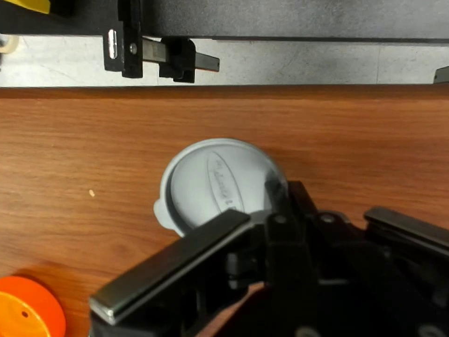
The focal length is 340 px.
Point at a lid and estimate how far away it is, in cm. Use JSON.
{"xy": [218, 173], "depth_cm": 18.6}
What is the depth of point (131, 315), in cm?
8.2
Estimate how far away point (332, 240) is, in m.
0.113
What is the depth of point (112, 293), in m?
0.088
